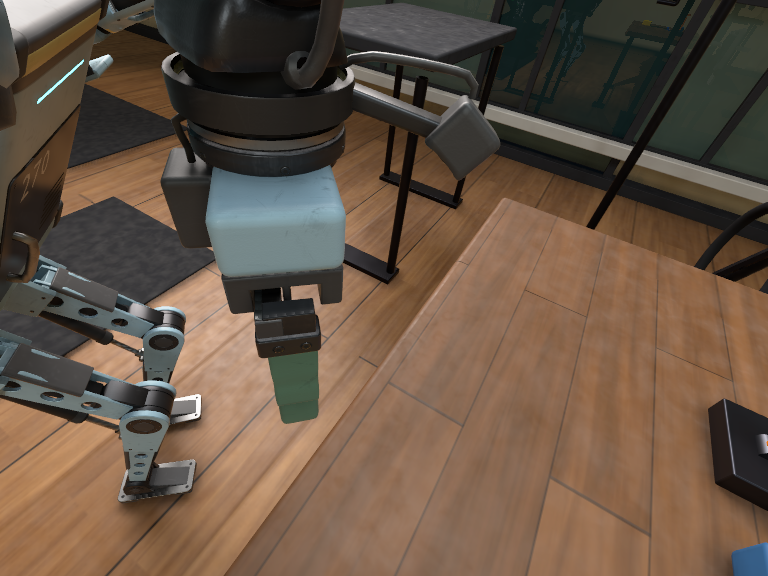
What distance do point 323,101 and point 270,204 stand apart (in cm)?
4.0

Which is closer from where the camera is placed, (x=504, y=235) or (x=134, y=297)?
(x=504, y=235)

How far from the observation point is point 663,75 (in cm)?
236.6

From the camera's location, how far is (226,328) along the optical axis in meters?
1.536

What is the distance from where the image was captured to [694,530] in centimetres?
44.0

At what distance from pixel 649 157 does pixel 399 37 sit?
7.316ft

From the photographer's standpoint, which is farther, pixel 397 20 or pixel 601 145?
pixel 601 145

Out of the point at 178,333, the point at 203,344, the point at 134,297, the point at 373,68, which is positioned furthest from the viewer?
the point at 373,68

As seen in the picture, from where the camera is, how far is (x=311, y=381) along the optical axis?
175mm

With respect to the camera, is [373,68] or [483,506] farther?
[373,68]

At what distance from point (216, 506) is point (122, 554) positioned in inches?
9.37

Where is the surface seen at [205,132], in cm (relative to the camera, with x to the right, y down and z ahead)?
(-6.4, -5.6, 13.1)

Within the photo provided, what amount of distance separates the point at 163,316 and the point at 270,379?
1.757 feet

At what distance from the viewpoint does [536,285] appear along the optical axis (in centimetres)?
73.3

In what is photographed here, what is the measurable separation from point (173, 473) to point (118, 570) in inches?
9.36

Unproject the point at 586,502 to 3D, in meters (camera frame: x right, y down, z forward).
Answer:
(0.249, 0.264, 0.449)

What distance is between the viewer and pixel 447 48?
1.252 metres

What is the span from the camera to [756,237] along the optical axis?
8.396 ft

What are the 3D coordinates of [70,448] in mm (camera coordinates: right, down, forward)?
(-981, 502, 1144)

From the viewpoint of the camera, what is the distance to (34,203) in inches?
21.26

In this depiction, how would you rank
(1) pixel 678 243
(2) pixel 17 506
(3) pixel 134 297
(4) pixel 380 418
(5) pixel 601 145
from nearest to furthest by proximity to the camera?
(4) pixel 380 418, (2) pixel 17 506, (3) pixel 134 297, (1) pixel 678 243, (5) pixel 601 145

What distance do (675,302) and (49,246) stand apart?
7.908 feet

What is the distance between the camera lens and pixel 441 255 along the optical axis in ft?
6.747
